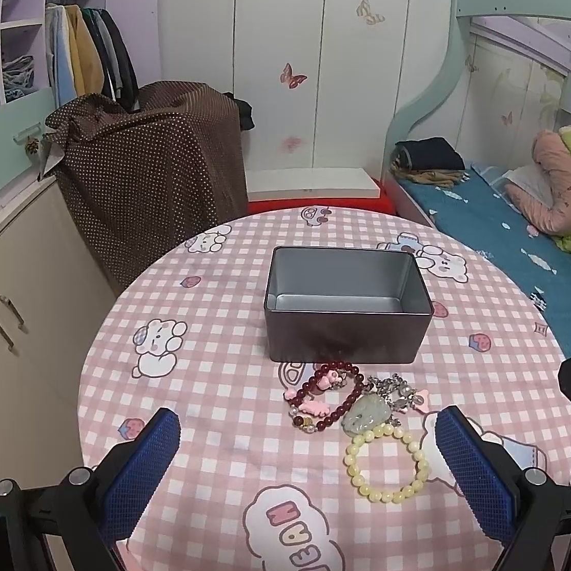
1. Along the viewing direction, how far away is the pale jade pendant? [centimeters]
26.0 cm.
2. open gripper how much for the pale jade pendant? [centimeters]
2.8 cm.
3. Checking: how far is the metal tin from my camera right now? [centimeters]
25.7 cm.
